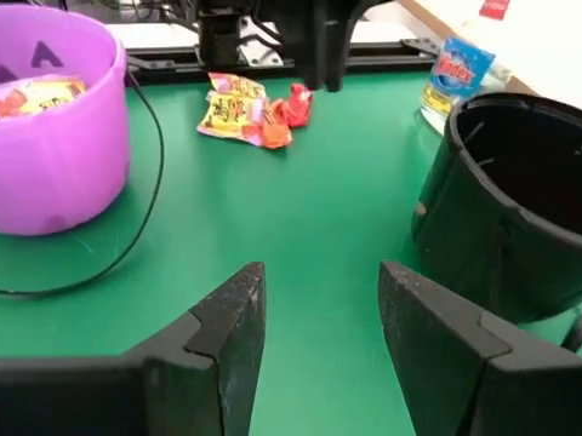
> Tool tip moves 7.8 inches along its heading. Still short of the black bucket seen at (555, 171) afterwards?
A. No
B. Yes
B
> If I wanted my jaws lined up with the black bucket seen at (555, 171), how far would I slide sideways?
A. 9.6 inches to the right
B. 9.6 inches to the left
A
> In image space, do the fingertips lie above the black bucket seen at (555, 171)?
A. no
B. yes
A
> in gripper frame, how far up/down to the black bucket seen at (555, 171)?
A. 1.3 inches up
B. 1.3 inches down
B
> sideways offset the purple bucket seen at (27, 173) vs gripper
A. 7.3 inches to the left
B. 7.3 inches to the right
A
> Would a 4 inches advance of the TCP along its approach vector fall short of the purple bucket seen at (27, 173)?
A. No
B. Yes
B
